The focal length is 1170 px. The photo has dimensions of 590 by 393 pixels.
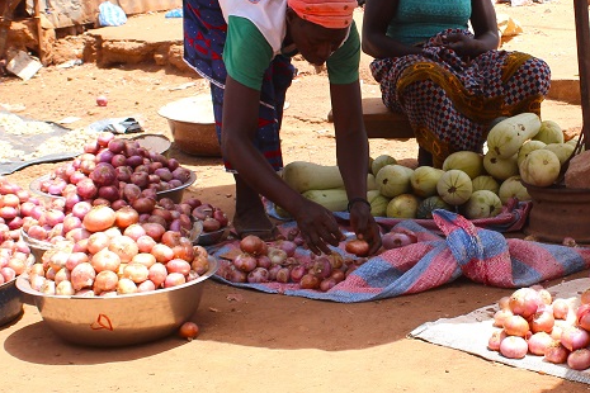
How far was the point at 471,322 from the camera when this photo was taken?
3966 mm

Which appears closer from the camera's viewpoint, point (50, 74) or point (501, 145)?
point (501, 145)

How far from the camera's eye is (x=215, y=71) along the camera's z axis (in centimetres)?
491

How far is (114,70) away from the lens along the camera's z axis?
9.18 meters

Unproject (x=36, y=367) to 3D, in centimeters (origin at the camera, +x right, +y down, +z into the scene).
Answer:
(-82, 54, 391)

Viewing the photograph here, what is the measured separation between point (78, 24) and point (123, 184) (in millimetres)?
5150

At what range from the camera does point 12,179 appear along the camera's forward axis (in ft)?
20.9

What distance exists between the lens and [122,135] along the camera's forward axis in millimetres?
7229

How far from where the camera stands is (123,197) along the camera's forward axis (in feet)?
14.9

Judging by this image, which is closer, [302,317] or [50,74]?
[302,317]

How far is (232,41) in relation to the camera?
420cm

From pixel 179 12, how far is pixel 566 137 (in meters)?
4.78

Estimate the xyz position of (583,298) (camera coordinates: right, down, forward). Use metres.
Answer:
(0.96, 0.34, 3.89)

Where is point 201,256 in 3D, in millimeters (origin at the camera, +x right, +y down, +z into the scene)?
(-312, 201, 4041)

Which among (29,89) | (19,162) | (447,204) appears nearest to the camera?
(447,204)

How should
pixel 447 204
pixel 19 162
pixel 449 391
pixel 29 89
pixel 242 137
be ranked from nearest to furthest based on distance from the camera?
pixel 449 391
pixel 242 137
pixel 447 204
pixel 19 162
pixel 29 89

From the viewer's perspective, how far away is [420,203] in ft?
16.5

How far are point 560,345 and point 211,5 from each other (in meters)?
2.14

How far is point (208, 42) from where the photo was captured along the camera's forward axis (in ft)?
16.2

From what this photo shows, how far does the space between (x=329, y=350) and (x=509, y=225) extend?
1345mm

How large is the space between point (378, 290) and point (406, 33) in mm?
1651

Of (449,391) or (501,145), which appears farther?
(501,145)

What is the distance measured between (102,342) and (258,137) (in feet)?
4.13
